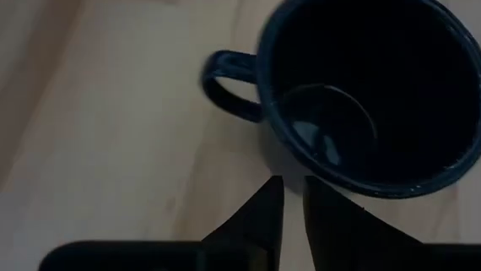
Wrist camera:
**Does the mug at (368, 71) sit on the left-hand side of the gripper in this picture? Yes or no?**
no

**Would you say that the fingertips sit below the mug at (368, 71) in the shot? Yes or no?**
yes

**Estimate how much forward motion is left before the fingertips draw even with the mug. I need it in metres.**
0.073 meters

